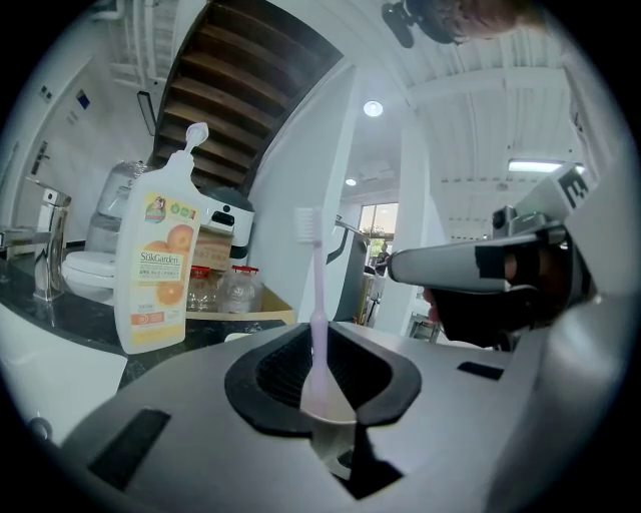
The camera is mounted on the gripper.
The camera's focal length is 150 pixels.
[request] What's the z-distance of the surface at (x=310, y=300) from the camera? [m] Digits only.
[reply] 0.674
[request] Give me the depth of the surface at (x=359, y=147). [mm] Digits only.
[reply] 2049
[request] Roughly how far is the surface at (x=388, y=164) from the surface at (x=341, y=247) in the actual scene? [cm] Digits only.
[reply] 212.1
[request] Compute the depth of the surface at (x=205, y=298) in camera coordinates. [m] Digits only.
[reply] 0.626
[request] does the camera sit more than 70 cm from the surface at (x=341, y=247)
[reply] Yes
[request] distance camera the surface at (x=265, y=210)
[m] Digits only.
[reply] 1.257
